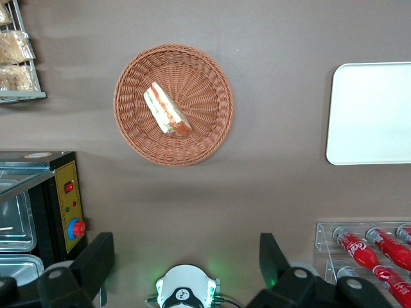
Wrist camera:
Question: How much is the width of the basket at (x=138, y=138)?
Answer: 29.2 cm wide.

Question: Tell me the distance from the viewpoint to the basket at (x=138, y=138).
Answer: Close to 64.9 cm.

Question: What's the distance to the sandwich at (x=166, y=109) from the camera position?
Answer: It's roughly 56.4 cm from the lens.

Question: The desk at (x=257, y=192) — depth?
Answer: Roughly 71.3 cm.

